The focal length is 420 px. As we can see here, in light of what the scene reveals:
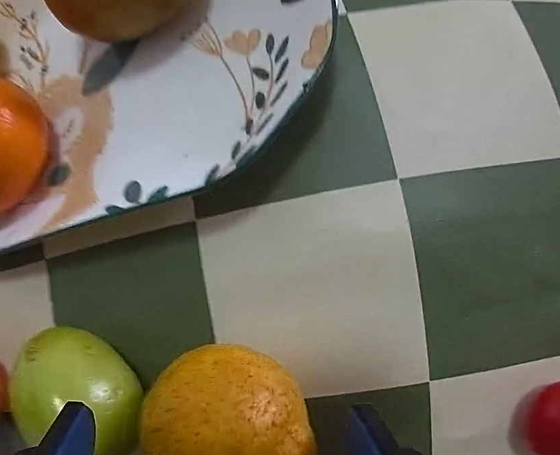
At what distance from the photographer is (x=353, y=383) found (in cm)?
14.9

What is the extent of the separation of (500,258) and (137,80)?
0.543 ft

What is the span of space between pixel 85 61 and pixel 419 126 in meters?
0.153

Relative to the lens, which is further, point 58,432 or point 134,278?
point 134,278

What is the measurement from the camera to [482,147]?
0.490 ft

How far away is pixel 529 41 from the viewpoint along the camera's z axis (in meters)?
0.149

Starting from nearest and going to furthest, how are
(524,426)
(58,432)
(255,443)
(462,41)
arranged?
(58,432), (255,443), (524,426), (462,41)

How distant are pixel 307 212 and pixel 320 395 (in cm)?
7.0

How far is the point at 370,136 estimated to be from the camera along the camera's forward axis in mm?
158

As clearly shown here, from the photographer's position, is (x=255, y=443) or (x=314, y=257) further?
(x=314, y=257)

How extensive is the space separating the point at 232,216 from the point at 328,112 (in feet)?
0.187

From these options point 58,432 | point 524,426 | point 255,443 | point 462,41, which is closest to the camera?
point 58,432

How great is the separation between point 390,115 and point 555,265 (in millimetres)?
87

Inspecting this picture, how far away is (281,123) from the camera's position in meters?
0.134

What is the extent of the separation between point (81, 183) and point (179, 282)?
0.062m

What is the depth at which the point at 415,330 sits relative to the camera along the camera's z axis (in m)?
0.147

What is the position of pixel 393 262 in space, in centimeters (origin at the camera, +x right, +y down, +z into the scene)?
(4.2, 1.2, 15.1)

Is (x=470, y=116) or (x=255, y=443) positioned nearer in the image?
(x=255, y=443)

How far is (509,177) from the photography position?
146 millimetres

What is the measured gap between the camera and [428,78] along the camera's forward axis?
15.6 centimetres

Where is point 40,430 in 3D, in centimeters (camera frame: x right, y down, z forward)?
(-8.5, 7.1, 11.9)

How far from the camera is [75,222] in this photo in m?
0.144

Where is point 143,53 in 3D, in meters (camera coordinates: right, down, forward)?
(-0.058, -0.081, 0.171)
